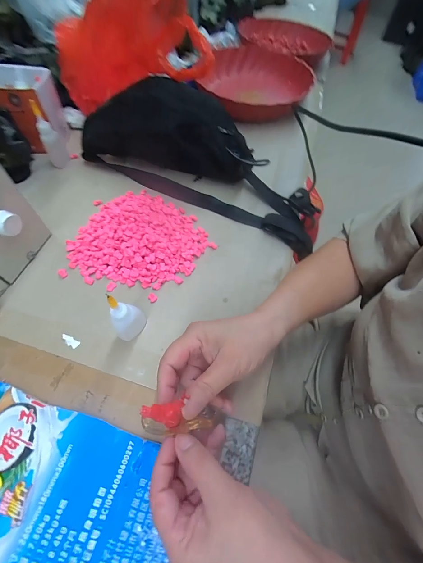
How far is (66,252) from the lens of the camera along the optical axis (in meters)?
0.344

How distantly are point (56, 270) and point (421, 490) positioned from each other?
415 mm

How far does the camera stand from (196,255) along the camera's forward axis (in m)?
0.349

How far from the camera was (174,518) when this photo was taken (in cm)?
17.6

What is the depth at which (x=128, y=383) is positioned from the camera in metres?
0.270

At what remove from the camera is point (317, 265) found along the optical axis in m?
0.319

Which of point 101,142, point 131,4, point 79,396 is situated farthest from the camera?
point 101,142

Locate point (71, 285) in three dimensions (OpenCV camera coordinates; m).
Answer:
(-0.175, 0.005, 0.324)

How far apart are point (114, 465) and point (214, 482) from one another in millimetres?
108

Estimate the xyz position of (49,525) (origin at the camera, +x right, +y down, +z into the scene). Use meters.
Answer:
(-0.132, 0.199, 0.210)

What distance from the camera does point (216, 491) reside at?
0.174 metres

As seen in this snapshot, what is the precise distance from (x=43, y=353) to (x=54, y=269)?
109mm

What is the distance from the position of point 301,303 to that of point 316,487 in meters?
0.256

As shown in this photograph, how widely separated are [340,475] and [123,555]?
0.277 metres

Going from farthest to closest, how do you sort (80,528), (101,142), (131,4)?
(101,142) > (131,4) > (80,528)

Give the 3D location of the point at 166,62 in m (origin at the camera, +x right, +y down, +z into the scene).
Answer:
(-0.064, -0.312, 0.366)

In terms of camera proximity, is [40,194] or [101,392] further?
[40,194]

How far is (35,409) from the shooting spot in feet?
0.819

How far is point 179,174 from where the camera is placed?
0.432 m

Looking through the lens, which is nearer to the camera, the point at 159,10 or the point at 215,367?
the point at 215,367

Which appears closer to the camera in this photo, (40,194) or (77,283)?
(77,283)

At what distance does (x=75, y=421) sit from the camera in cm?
24.7

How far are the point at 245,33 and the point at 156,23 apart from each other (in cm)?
48.1
